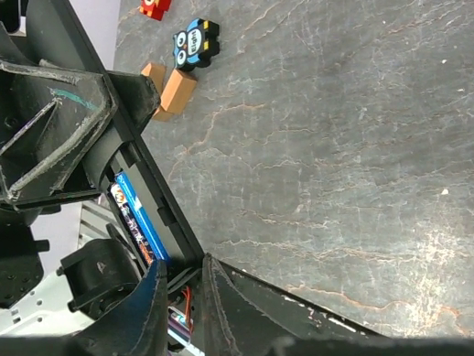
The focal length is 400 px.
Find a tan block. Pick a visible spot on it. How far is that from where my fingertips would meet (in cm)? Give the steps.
Where the fingertips would meet: at (186, 266), depth ≈ 14.9 cm
Tan block: at (179, 86), depth ≈ 49.5 cm
Forward = object depth − fingertip depth = 49.5 − 14.9 = 34.6 cm
Right of the fingertips ≈ -1.2 cm
Down from the fingertips ≈ -18.5 cm
Distance = √(forward² + right² + down²) = √(34.6² + (-1.2)² + (-18.5)²) = 39.3 cm
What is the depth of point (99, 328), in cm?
8.2
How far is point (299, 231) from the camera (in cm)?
38.7
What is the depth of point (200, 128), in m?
0.498
